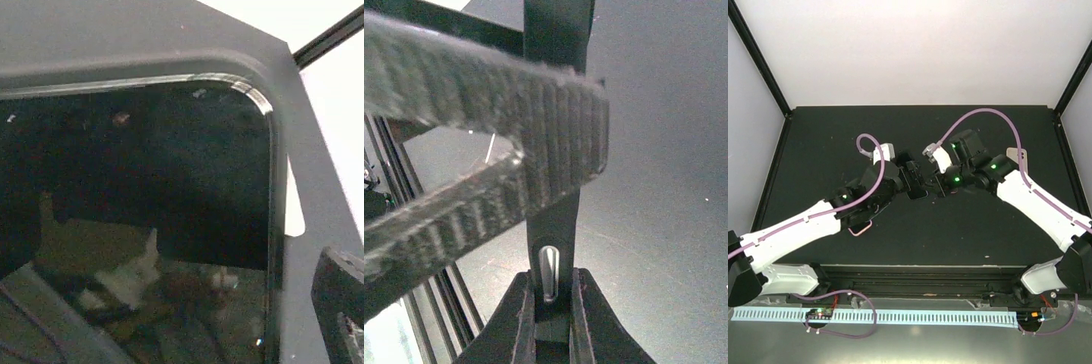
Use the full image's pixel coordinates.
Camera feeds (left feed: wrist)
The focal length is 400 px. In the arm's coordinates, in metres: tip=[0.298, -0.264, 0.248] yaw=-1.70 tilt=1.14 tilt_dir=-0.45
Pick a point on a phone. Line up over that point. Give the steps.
Phone: pixel (109, 183)
Where the gripper would land: (132, 273)
Error right in the picture: about -0.016 m
Error up in the picture: about 0.013 m
Picture right, in the arm's axes = (cos(yaw), sin(yaw)) = (cos(-1.70), sin(-1.70)) = (-0.129, -0.992)
Picture up, in the arm's axes = (-sin(yaw), cos(yaw)) = (0.992, -0.129)
Move = error right * picture right + error up * picture up = -0.016 * (-0.129, -0.992) + 0.013 * (0.992, -0.129) = (0.015, 0.014) m
New position = tip + move = (0.298, -0.264) + (0.015, 0.014) = (0.313, -0.250) m
Distance to move = sqrt(0.015^2 + 0.014^2) = 0.021 m
Already lined up (within 0.02 m)? 0.021 >= 0.02, so no
